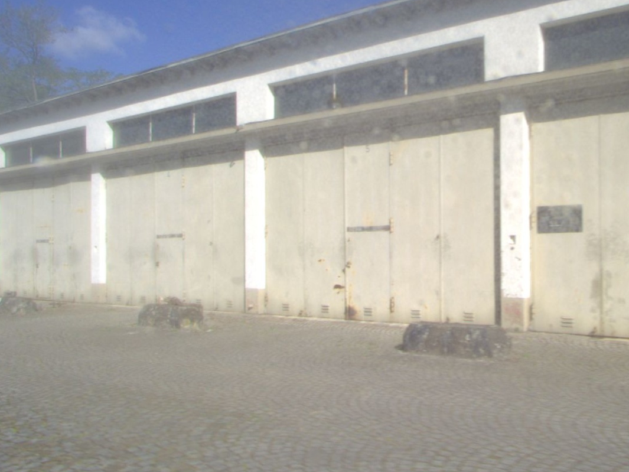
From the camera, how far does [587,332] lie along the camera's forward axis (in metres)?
8.39

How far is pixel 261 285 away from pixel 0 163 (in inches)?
483

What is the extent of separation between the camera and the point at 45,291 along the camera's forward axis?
19.0 metres

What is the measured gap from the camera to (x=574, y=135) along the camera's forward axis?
339 inches

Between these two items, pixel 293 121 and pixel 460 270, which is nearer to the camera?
pixel 460 270

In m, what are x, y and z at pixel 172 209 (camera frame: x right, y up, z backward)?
(-3.44, 0.62, -15.06)

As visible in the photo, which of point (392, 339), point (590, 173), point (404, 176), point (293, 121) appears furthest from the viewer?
point (293, 121)

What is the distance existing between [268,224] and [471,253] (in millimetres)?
4876

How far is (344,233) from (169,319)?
358 centimetres

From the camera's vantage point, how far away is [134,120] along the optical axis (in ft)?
53.3

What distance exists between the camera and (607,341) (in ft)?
26.7

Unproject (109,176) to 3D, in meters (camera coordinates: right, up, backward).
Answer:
(-5.49, 1.55, -16.90)

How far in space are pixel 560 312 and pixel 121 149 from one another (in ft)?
38.2

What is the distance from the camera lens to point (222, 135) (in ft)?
43.7

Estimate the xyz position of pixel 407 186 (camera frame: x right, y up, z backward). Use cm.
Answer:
(173, 87, -1060)

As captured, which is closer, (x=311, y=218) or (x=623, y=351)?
(x=623, y=351)

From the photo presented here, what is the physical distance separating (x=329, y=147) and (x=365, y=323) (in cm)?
348

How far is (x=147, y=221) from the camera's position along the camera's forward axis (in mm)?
15706

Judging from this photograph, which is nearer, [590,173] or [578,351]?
[578,351]

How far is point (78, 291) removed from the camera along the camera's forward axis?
58.3 feet

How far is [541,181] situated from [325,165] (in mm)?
4526

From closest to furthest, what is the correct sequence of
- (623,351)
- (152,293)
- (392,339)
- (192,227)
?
(623,351)
(392,339)
(192,227)
(152,293)

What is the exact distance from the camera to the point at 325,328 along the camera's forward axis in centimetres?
1078
